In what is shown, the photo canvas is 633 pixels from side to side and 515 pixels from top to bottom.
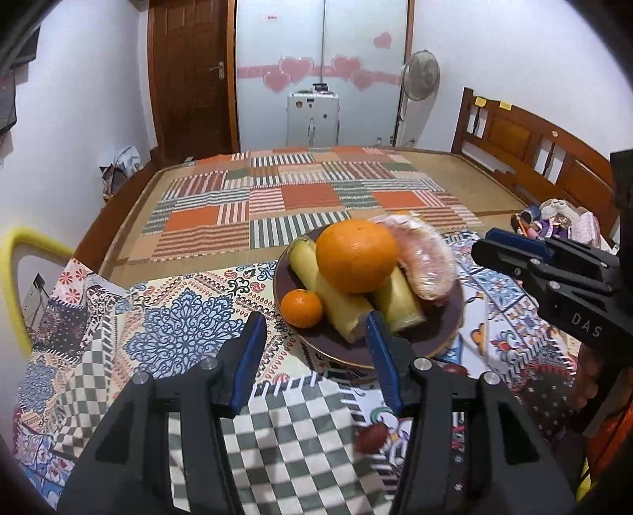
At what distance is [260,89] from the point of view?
5.142ft

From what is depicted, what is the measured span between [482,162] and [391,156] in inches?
27.11

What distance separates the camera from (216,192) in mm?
806

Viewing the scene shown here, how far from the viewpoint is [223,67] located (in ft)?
5.649

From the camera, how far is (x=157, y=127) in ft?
6.225

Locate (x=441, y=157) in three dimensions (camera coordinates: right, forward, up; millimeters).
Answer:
(793, 1317, 628)

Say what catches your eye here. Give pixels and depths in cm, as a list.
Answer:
- plate [447, 333]: 18.3 cm

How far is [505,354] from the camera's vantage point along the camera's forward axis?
182 mm

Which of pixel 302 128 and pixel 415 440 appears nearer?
pixel 415 440

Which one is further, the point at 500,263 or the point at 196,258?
the point at 196,258

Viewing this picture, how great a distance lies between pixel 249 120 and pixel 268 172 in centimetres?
114.0

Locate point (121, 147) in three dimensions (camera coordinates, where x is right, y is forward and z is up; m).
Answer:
(-1.641, 1.389, 0.901)

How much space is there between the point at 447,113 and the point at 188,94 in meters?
2.382

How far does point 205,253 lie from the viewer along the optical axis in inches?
22.12

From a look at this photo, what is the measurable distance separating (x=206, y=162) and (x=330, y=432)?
3.964 feet

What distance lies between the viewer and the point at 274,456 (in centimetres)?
12.8

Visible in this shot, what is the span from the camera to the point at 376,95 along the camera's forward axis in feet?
5.802

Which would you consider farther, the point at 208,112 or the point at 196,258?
the point at 208,112
